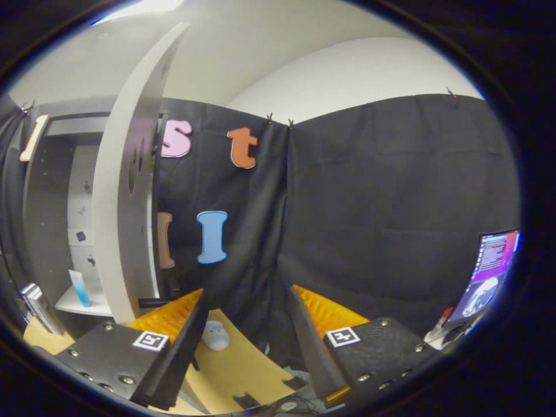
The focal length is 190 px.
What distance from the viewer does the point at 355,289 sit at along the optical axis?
2.591 feet

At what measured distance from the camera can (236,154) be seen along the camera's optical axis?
1.065m

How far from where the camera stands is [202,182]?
0.956m

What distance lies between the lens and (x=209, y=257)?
3.318 feet

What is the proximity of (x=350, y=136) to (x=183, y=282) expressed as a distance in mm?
1302

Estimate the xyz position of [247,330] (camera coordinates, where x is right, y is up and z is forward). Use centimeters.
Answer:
(-20.2, -111.8, 120.0)

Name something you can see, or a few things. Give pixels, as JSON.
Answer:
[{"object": "white shelf", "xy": [76, 304]}, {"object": "tan counter", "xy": [244, 370]}]

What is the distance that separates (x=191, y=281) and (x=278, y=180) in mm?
889

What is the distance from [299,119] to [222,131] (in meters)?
0.539

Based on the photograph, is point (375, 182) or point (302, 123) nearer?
point (375, 182)

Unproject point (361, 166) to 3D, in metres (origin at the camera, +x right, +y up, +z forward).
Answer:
(0.401, 0.228, 0.826)

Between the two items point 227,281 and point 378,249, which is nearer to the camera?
point 378,249

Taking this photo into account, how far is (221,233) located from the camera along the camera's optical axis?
104.1 centimetres

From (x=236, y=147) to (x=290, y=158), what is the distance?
354 mm

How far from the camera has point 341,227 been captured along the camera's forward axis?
89.2cm

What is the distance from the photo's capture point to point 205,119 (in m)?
0.939

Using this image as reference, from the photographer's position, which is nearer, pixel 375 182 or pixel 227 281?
pixel 375 182

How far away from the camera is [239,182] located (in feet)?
3.592
